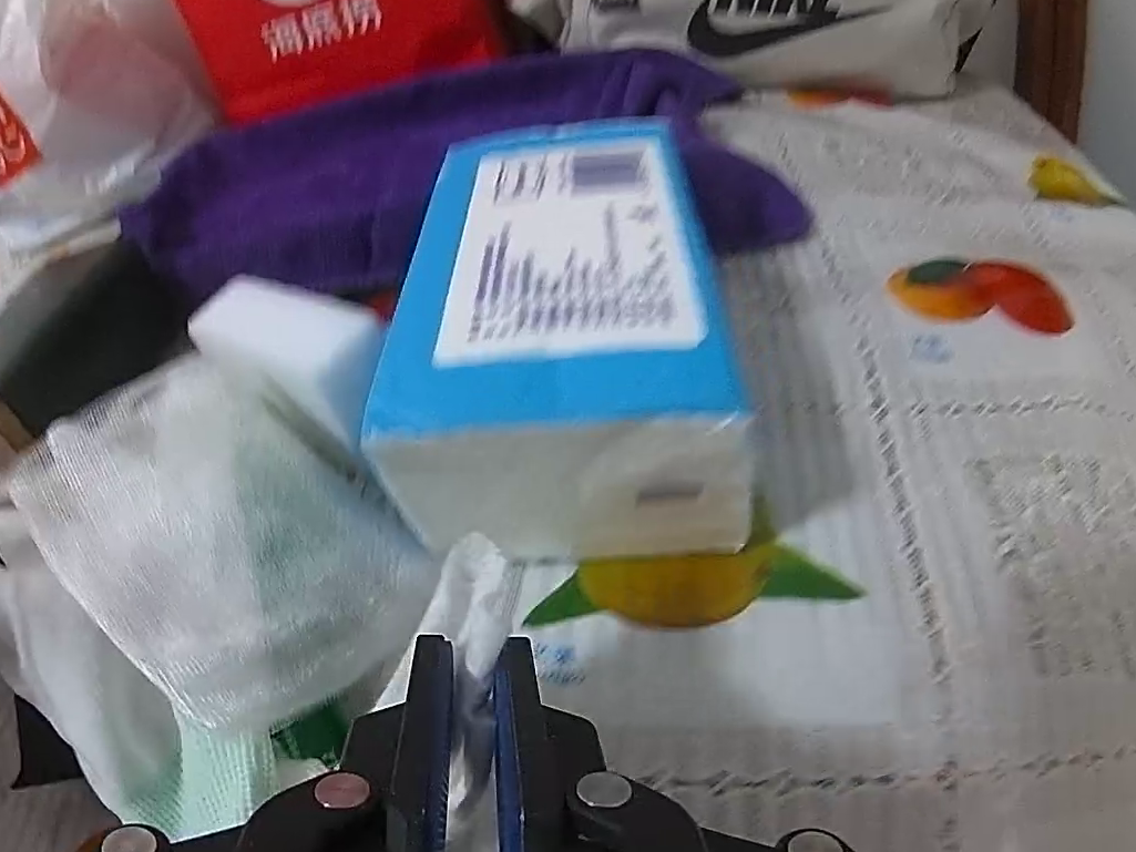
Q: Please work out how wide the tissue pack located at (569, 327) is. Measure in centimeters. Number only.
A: 8.7
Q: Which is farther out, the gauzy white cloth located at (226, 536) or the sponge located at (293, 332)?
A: sponge
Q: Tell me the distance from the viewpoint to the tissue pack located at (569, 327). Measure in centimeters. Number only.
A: 15.7
